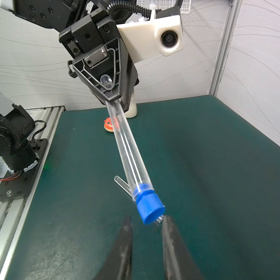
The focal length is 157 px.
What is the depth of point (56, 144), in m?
0.51
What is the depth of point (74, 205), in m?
0.35
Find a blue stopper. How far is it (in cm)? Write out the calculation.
Position in the image: (150, 208)
Edges: (137, 208), (157, 195)
Size in pixels = sqrt((157 - 137)^2 + (208 - 195)^2) = 24 px
Physical size ≈ 1.5 cm
Distance from the camera = focal length * physical size / size in pixels = 157 * 1.5 / 24 = 9.8 cm
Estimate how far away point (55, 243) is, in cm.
29.4
